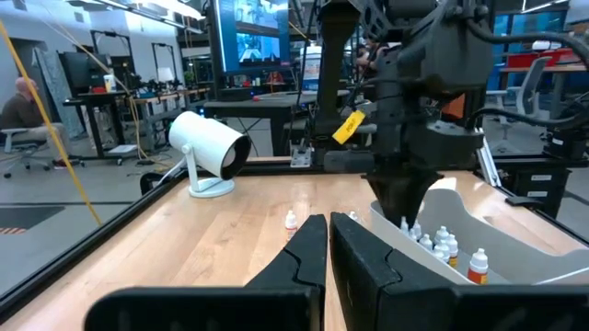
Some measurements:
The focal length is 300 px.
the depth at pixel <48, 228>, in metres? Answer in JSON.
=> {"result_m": 2.077}
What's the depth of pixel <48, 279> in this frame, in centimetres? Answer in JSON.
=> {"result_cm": 38.9}
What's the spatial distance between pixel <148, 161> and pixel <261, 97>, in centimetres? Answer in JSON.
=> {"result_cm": 242.1}
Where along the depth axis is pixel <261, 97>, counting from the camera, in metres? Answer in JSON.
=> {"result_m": 1.463}
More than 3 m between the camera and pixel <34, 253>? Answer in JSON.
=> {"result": false}
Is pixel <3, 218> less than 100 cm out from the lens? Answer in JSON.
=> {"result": false}
